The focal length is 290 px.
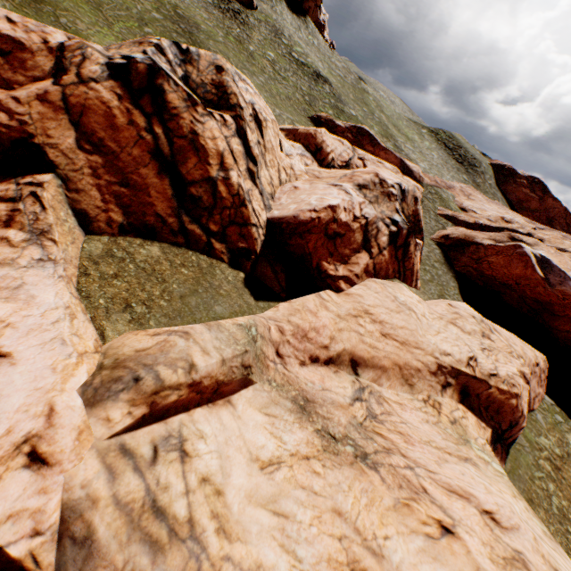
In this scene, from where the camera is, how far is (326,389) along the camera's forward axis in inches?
512

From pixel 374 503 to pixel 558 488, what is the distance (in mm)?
17947

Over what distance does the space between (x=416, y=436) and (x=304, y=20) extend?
234ft

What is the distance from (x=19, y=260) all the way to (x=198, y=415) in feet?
28.0

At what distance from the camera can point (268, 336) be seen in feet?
45.7

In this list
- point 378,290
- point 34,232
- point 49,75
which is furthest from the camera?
point 378,290

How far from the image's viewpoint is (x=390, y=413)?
1297 cm

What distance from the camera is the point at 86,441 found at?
7.64 m

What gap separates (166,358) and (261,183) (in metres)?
12.9

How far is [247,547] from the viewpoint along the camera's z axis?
7.43 m

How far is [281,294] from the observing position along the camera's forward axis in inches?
672

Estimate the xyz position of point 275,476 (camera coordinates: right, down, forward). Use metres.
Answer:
(-0.33, 6.09, 9.09)

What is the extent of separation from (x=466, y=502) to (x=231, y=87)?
870 inches

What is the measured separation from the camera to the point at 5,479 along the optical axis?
6254 mm

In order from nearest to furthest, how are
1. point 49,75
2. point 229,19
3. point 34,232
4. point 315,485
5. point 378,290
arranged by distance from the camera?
point 315,485 → point 34,232 → point 49,75 → point 378,290 → point 229,19

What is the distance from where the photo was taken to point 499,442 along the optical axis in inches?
627

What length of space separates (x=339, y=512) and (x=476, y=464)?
6.39 metres

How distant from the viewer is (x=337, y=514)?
853 centimetres

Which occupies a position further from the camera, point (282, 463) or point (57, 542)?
point (282, 463)

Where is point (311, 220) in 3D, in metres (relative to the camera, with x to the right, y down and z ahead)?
(1.51, -3.71, 16.39)

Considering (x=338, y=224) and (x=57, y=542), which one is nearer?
(x=57, y=542)

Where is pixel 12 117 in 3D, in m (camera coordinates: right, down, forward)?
(-11.25, -6.92, 11.75)
